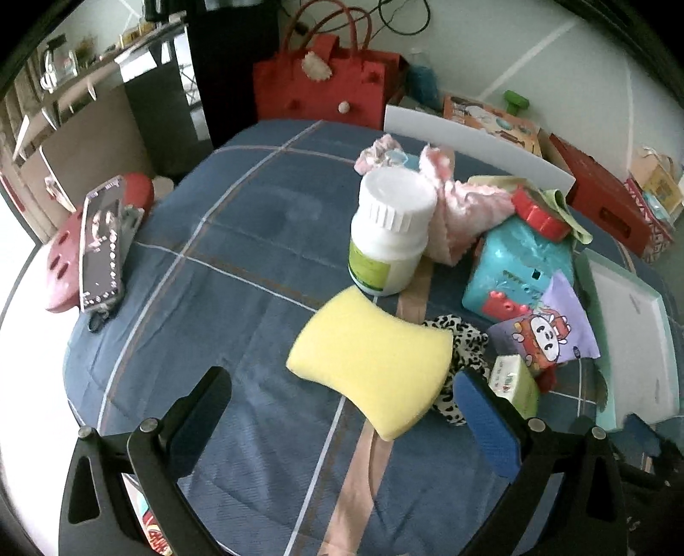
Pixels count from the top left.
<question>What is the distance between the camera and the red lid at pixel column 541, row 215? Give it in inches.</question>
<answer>Its depth is about 5.4 in.</answer>
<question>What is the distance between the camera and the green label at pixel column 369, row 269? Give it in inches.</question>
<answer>Its depth is about 7.6 in.</answer>
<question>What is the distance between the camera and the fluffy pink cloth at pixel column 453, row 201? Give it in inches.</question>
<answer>Its depth is about 5.6 in.</answer>
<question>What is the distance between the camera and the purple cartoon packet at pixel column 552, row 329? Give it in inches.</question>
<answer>Its depth is about 5.0 in.</answer>
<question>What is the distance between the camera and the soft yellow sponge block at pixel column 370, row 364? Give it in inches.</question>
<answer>Its depth is about 5.9 in.</answer>
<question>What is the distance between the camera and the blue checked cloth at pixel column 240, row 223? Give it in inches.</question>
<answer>Its depth is about 10.1 in.</answer>
